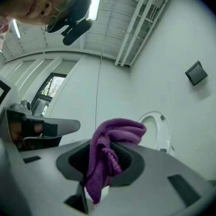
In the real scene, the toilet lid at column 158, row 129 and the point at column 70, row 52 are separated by 2.83 metres, point to point.
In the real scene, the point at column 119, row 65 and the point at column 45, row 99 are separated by 2.37 metres, point to point.
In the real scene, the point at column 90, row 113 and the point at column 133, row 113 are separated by 0.81 metres, point to point.
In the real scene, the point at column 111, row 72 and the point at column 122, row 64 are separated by 0.50 metres, point to point.
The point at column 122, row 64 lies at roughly 1.70 metres from the camera.
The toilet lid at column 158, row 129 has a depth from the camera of 0.31 metres.
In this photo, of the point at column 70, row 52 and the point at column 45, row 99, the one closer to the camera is the point at column 45, row 99.
